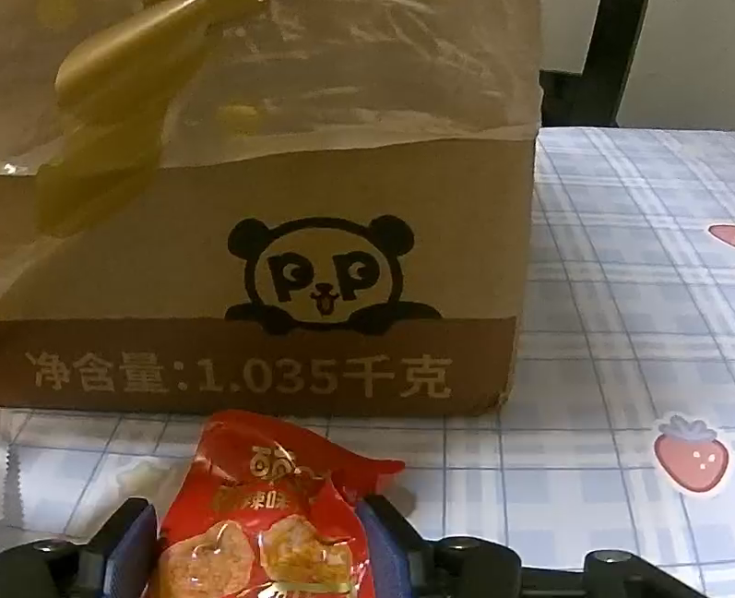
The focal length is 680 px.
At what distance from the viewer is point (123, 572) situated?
0.304 feet

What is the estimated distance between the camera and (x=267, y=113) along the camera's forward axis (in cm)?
14.1

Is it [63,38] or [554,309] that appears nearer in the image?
[63,38]

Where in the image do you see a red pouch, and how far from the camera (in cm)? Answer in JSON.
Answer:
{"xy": [252, 582], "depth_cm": 11.1}

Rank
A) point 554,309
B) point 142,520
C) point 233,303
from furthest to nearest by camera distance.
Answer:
1. point 554,309
2. point 233,303
3. point 142,520

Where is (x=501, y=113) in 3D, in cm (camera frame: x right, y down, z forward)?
(2.9, -3.9, 14.2)

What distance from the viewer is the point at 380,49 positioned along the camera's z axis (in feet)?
0.44

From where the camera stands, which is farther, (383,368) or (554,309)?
(554,309)

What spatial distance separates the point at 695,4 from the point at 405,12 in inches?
39.22

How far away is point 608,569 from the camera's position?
84 millimetres

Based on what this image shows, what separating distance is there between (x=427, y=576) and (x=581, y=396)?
116mm

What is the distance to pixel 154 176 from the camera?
0.492 feet

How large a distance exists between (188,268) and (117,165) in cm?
3.2

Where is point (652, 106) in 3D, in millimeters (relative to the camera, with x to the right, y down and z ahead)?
(465, -308, 1012)

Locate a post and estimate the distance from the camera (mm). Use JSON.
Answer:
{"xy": [621, 19], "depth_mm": 797}

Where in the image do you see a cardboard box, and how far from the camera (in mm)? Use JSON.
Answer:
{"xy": [164, 102], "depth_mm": 133}

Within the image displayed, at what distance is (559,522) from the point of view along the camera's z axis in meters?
0.15

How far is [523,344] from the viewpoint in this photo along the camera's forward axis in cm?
21.6

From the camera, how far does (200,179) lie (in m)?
0.15

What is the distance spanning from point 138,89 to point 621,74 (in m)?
0.86
